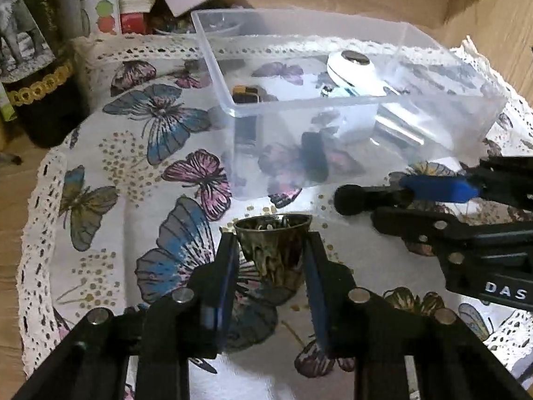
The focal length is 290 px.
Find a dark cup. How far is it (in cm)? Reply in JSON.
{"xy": [273, 241], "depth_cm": 11.2}
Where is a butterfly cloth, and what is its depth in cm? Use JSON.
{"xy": [148, 203], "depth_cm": 16.6}
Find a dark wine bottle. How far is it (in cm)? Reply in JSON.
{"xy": [39, 102], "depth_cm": 16.4}
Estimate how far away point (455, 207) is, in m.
0.197
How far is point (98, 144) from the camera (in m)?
0.191
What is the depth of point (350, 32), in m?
0.283
